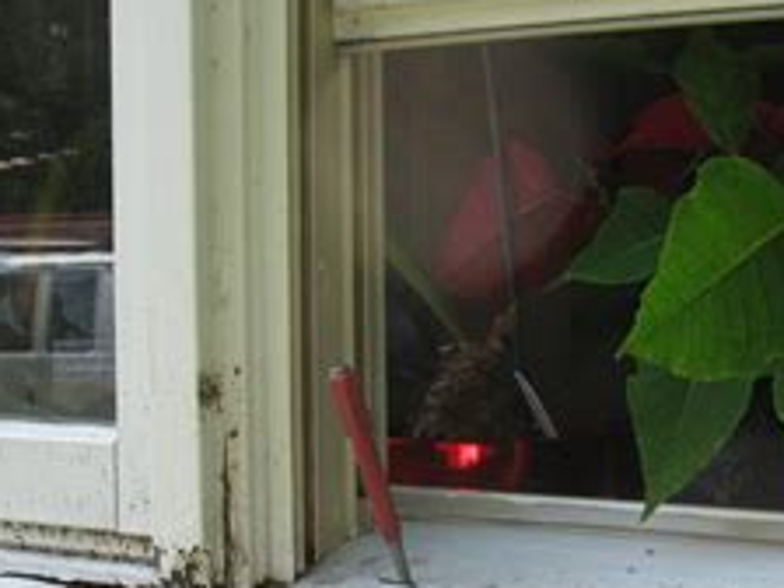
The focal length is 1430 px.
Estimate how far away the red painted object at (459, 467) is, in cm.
123.9
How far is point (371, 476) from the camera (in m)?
1.030
